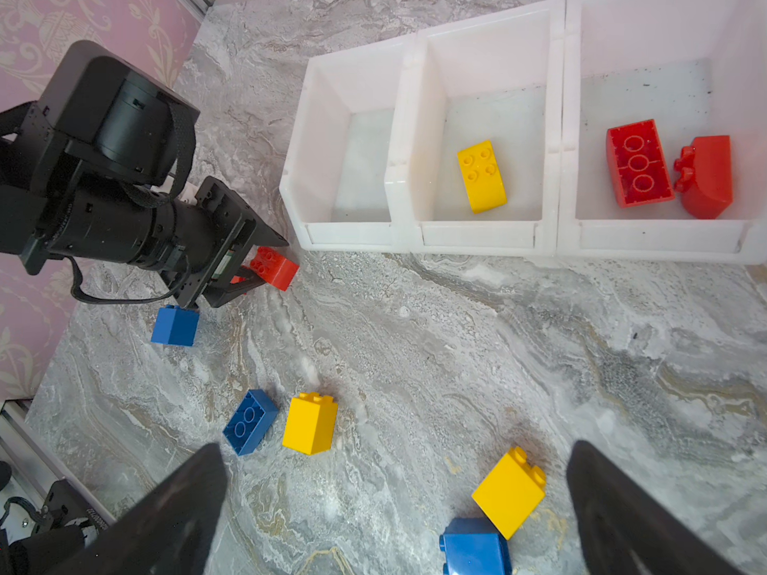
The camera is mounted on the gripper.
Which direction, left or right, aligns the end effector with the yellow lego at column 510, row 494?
Going by the photo, right.

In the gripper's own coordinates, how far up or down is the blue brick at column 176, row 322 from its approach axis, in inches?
You'd move 6.3 inches down.

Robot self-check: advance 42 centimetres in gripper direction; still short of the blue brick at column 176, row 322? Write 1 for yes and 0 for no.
0

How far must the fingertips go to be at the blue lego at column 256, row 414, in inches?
11.8 inches.

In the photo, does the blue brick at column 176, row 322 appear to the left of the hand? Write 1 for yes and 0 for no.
1

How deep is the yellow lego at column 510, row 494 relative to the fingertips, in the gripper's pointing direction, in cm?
8.3 centimetres in the pointing direction.

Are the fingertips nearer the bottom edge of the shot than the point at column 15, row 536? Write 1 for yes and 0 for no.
0.

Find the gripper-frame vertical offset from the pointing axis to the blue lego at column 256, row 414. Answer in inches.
The gripper should go 7.6 inches down.

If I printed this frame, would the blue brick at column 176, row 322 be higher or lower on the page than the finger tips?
In the frame, the blue brick at column 176, row 322 appears higher than the finger tips.

